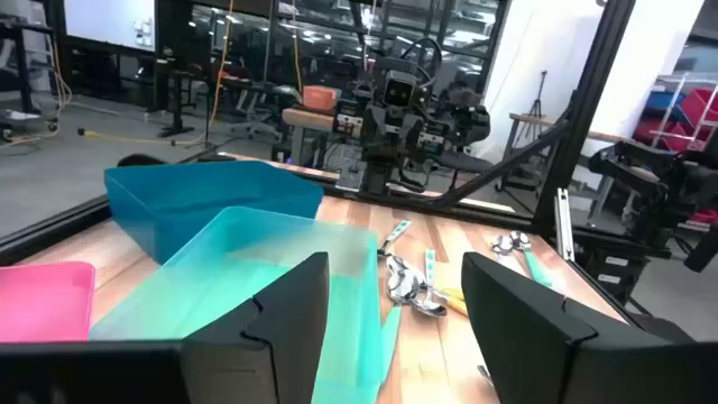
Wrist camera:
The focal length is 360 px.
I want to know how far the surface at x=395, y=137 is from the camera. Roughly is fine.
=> Roughly 0.6 m from the viewpoint.
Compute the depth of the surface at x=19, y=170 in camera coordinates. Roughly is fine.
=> The depth is 2.6 m.
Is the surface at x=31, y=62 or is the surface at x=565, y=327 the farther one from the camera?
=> That's the surface at x=31, y=62.
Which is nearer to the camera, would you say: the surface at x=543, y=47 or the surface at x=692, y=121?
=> It's the surface at x=692, y=121.
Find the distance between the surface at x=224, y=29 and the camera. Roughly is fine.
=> Roughly 4.3 m from the viewpoint.
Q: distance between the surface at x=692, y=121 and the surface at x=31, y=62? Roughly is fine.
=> roughly 6.5 m
